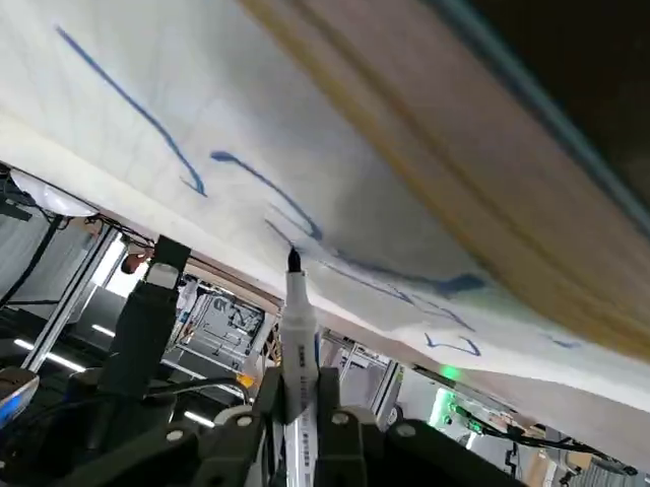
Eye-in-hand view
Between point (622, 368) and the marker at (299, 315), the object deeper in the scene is the marker at (299, 315).
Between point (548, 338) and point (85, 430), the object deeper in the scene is point (85, 430).
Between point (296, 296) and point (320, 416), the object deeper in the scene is point (296, 296).
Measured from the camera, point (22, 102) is 9.8 centimetres away.
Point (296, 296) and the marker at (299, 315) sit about 0.6 centimetres from each other.
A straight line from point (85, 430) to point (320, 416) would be 20.6 centimetres long.
